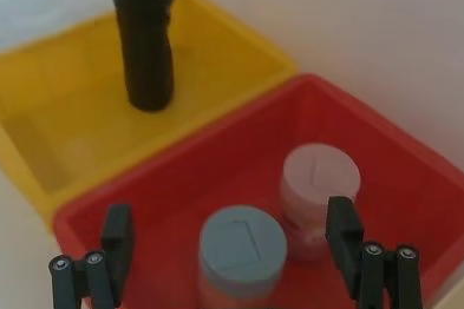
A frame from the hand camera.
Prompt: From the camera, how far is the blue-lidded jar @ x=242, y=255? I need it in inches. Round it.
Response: 10 inches

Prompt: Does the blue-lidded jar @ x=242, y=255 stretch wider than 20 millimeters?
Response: yep

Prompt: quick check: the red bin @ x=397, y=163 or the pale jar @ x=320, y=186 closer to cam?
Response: the pale jar

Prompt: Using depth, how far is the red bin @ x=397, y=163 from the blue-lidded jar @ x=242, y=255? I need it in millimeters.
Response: 164 millimeters

